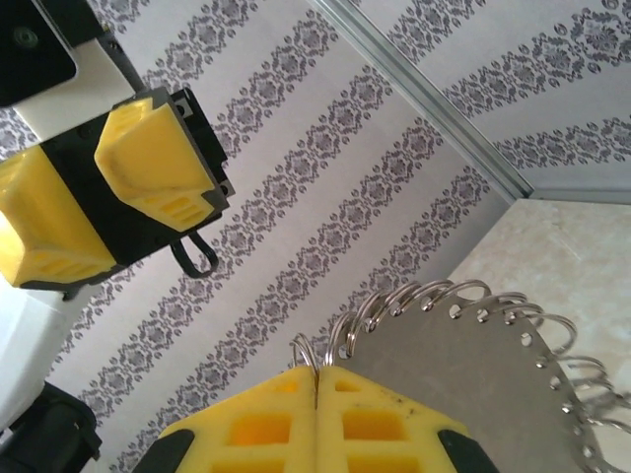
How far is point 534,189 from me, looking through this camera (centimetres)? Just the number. 72.3
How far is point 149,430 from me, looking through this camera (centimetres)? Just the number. 75.5
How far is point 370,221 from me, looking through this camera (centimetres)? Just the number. 74.0
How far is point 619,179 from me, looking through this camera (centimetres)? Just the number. 52.4
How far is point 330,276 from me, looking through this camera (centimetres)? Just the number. 74.8
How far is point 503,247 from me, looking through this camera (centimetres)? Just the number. 64.2
